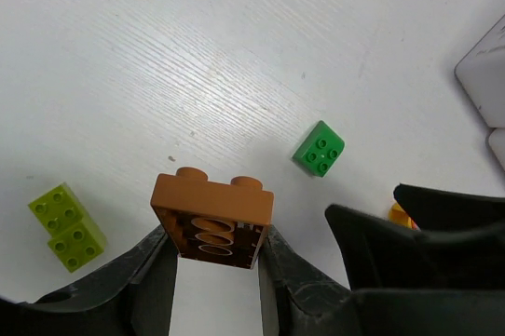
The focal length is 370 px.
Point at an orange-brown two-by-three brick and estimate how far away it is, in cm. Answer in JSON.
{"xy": [214, 219], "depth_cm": 9.6}
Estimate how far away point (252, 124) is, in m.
0.35
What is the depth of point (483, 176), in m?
0.43
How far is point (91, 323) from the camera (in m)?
0.06
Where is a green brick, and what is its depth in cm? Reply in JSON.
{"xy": [322, 147], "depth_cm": 35.1}
